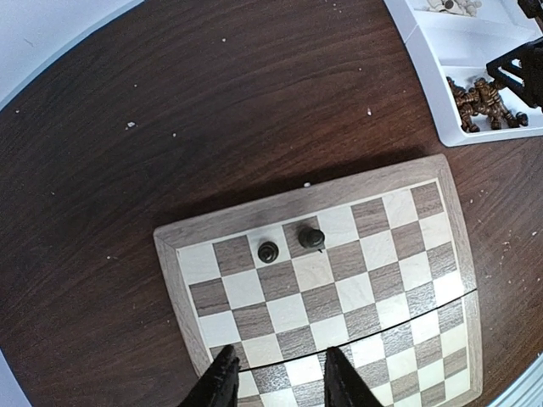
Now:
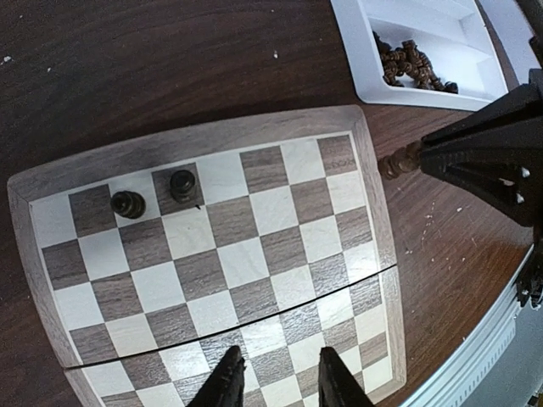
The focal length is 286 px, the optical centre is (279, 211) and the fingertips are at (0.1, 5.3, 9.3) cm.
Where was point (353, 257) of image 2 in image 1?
[440, 285]
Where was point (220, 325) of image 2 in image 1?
[334, 341]
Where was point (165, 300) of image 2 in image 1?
[293, 323]
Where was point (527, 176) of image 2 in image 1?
out of view
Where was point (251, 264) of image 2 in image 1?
[361, 294]
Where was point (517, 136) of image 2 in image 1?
out of view
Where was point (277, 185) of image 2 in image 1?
[381, 230]
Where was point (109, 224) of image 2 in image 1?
[248, 266]
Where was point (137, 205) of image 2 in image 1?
[275, 252]
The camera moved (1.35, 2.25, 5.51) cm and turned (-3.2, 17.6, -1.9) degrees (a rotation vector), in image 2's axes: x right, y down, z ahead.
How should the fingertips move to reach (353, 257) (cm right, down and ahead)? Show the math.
In image 1: (440, 285)
Lens distortion: too large to triangulate
Estimated depth ≈ 22.2 cm
Right of the camera ≈ 5.9 cm
Down from the camera ≈ 3.7 cm
Offset = (right, down, depth) - fingertips = (5.9, 3.7, 22.2) - (0.1, 5.3, 9.3) = (5.8, -1.6, 12.9) cm
Between the fingers? no
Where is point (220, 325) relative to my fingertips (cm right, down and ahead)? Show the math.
In image 1: (334, 341)
Lens distortion: too large to triangulate
Estimated depth ≈ 18.7 cm
Right of the camera ≈ -4.2 cm
Down from the camera ≈ 7.9 cm
Offset = (right, down, depth) - fingertips = (-4.2, 7.9, 18.7) - (0.1, 5.3, 9.3) = (-4.3, 2.6, 9.4) cm
Between the fingers? no
